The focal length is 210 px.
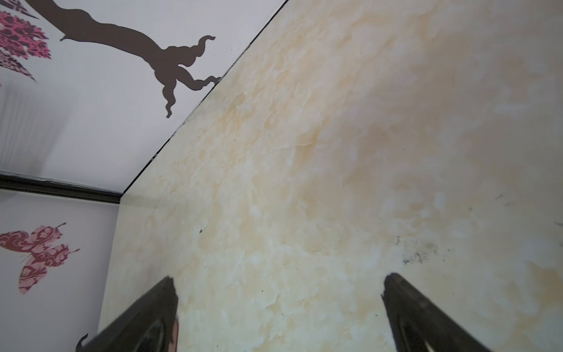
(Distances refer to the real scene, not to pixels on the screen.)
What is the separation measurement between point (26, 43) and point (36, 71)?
5.8 centimetres

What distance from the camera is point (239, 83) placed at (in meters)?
0.410

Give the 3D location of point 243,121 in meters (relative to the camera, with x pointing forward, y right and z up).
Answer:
(0.372, -0.067, 0.090)

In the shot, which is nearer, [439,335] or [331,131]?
[439,335]

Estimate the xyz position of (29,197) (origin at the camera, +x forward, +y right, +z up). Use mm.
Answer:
(667, -791, -62)

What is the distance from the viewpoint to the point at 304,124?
0.277 m

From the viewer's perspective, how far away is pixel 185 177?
0.474 m

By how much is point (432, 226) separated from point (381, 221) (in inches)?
1.46

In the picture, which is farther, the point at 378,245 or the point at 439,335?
the point at 378,245

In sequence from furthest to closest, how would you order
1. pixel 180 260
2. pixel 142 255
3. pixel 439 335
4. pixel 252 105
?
pixel 142 255
pixel 180 260
pixel 252 105
pixel 439 335

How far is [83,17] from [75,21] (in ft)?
0.058

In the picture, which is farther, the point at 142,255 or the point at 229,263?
the point at 142,255

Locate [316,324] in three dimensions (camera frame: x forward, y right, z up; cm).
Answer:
(21.2, 3.3, -13.2)

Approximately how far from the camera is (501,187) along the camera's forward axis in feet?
0.485

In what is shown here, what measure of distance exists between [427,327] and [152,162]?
72.3cm

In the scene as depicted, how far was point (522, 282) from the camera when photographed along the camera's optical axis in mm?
135

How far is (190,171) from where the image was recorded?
1.518 feet

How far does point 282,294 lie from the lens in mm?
244

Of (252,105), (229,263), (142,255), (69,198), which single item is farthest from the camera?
(69,198)

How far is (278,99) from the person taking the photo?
1.061 feet

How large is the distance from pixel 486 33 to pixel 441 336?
0.220 meters

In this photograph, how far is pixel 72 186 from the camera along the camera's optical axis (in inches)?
28.88

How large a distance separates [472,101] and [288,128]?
7.50 inches
